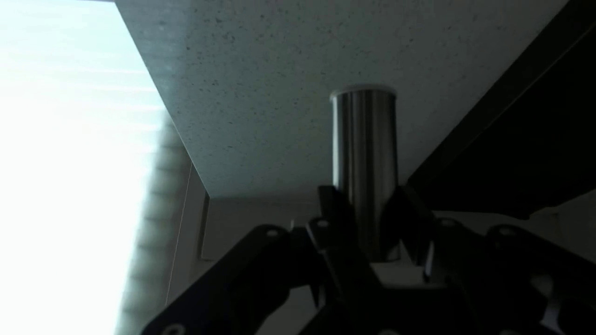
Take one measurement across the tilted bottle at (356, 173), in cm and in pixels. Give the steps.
Physical span ≈ 3.0 cm
Edge pixels: (332, 174), (397, 173)
Span in pixels = √((397 - 332)² + (174 - 173)²) = 65 px
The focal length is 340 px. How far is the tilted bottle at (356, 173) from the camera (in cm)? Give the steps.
Depth = focal length × physical span / span in pixels = 340 × 3.0 / 65 = 15.7 cm
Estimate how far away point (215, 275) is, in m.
0.10
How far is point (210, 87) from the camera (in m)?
0.32
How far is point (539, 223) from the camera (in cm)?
60.6
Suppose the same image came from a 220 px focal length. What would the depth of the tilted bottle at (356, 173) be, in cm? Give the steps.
Depth = focal length × physical span / span in pixels = 220 × 3.0 / 65 = 10.2 cm
